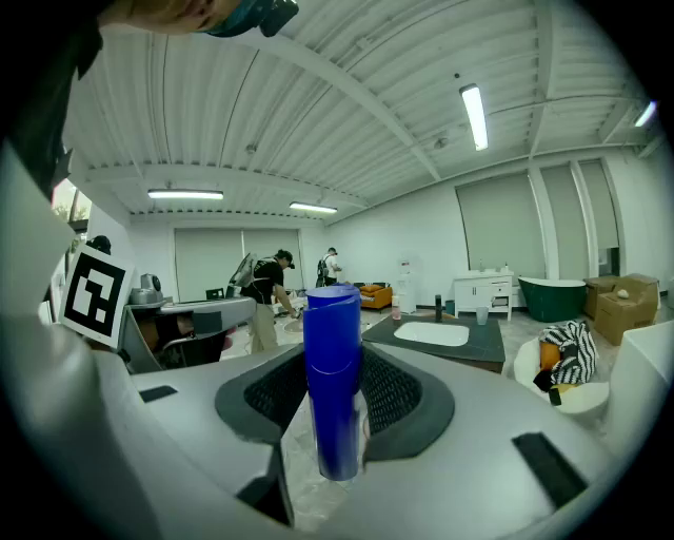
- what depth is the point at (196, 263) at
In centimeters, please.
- I'd say 321.8 cm.
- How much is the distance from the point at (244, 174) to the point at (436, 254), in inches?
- Roughly 150.6 in in a straight line.
